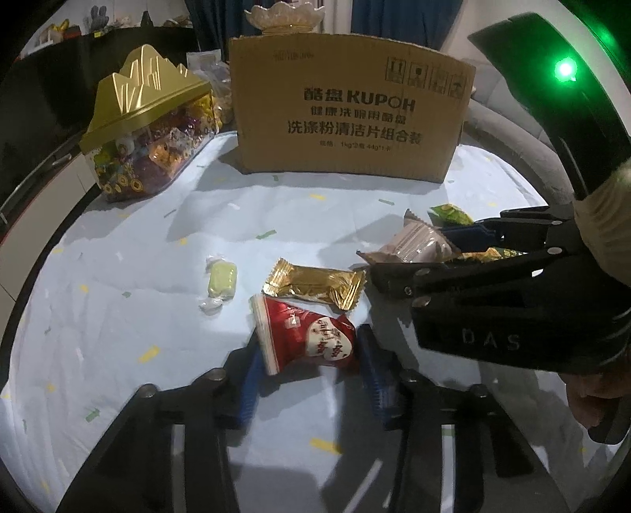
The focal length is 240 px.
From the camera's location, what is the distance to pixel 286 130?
0.204 meters

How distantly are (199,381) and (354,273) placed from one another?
0.104 m

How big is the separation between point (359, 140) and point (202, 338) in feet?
0.709

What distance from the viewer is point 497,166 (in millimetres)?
303

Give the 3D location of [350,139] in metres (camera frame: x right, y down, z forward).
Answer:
(0.037, -0.125, 0.212)

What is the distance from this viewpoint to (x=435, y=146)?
20.7 cm

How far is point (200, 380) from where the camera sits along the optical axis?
7.3 centimetres

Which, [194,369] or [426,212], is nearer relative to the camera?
[194,369]

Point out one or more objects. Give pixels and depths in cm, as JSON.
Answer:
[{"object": "gold pack", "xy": [315, 282], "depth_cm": 14.4}, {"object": "red snack pack", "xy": [305, 339], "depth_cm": 10.0}, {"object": "cardboard box", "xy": [347, 114], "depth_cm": 19.0}, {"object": "worktop", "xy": [118, 335], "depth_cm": 12.0}]

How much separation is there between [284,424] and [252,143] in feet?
0.773

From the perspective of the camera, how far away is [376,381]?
0.253 ft

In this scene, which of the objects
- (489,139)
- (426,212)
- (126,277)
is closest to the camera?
(126,277)

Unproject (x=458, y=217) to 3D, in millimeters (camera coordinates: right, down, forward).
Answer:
(127, -44, 181)

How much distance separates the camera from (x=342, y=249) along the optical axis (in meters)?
0.172

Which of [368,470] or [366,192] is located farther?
[366,192]

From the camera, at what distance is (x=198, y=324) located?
0.430 ft

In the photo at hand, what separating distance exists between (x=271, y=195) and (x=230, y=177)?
0.216ft

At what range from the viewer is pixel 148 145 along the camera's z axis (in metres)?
0.194
